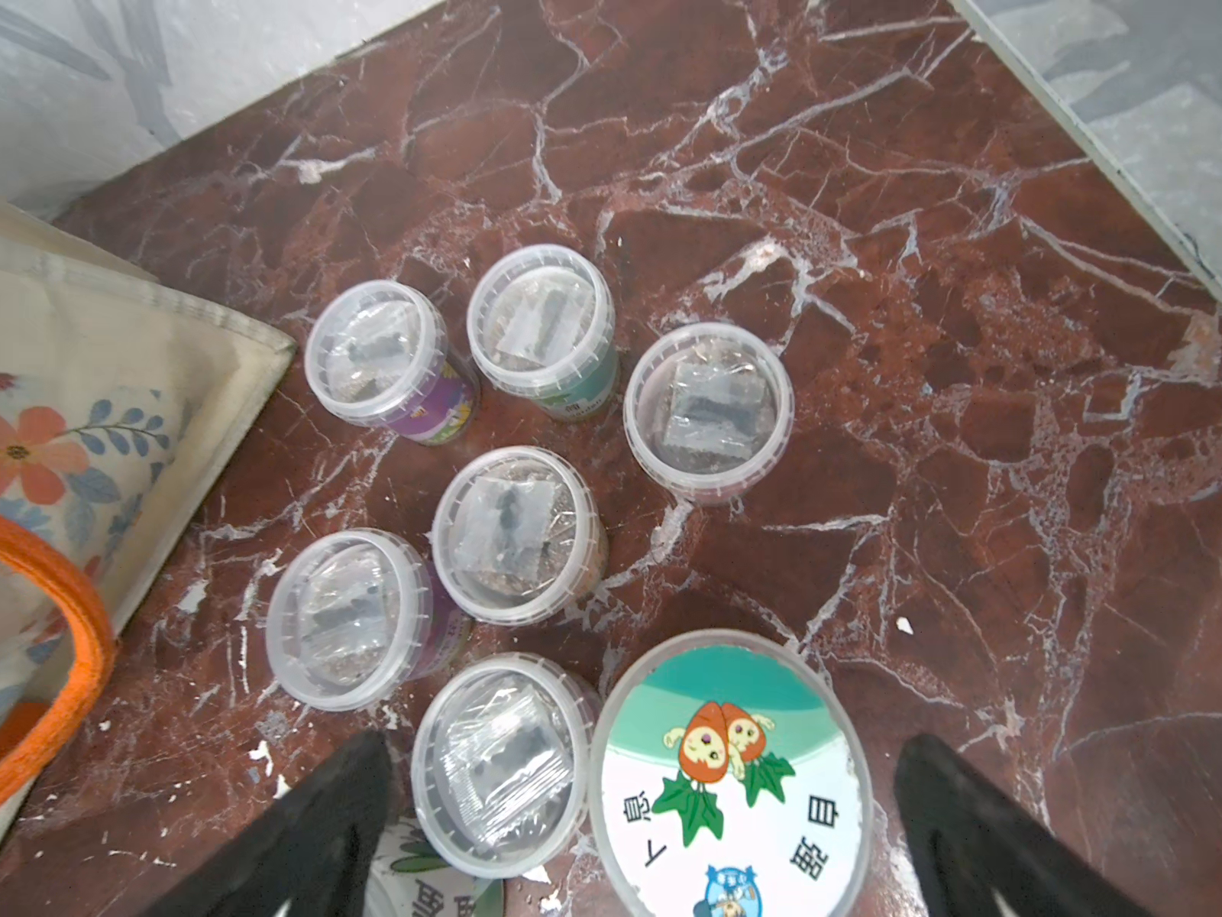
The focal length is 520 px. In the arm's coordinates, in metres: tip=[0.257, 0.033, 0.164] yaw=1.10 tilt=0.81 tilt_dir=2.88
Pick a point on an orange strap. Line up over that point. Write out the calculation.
Orange strap: at (36, 750)
Going straight down, the gripper lands at: (688, 712)
Gap right in the picture: about -0.277 m
Gap up in the picture: about -0.023 m
Picture right, in the arm's axes = (cos(yaw), sin(yaw)) = (cos(1.10), sin(1.10)) = (0.454, 0.891)
Picture up, in the arm's axes = (-sin(yaw), cos(yaw)) = (-0.891, 0.454)
Move = gap right * picture right + gap up * picture up = -0.277 * (0.454, 0.891) + (-0.023) * (-0.891, 0.454) = (-0.105, -0.257) m
Target = tip + move = (0.257, 0.033) + (-0.105, -0.257) = (0.152, -0.224) m
Distance to move = sqrt((-0.105)^2 + (-0.257)^2) = 0.278 m
Lined up before the move (within 0.02 m)? 0.278 >= 0.02, so no
